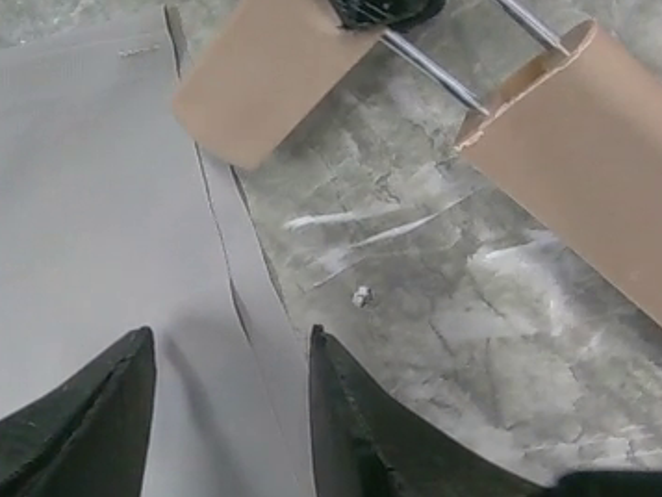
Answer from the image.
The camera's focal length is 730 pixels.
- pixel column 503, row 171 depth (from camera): 0.127 meters.
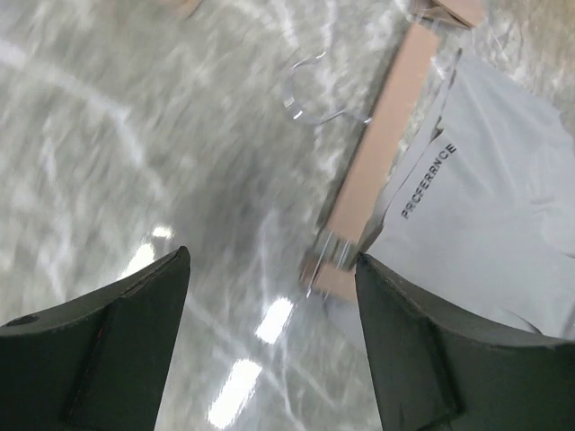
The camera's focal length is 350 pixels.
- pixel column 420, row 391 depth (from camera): 0.077 meters.
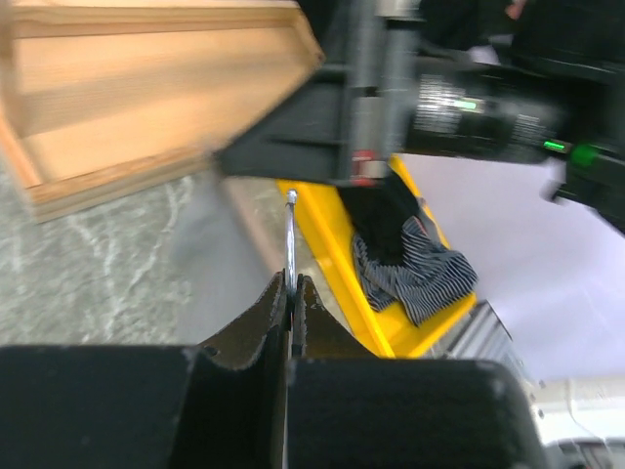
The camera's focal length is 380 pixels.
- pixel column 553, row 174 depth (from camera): 0.611 meters.
